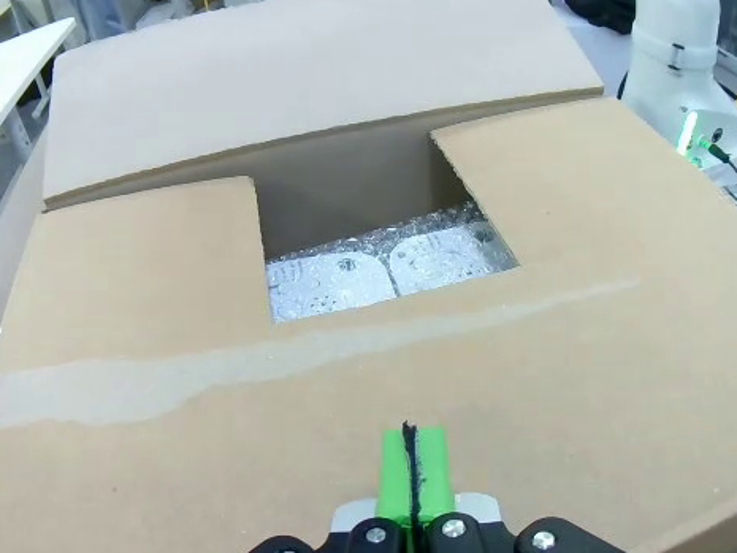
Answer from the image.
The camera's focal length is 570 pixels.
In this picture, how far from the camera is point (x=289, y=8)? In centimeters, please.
About 34 centimeters
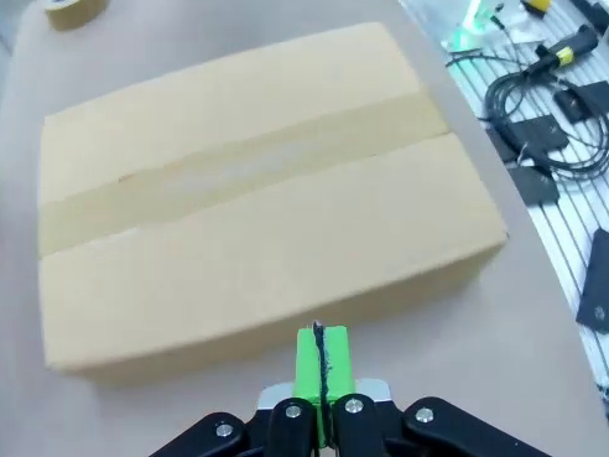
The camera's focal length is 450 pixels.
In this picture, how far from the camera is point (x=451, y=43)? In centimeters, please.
About 74 centimeters
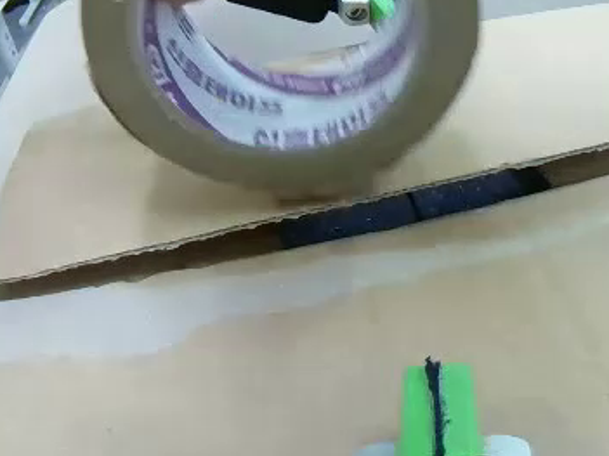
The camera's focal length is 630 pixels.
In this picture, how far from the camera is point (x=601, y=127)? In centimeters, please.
About 22 centimeters
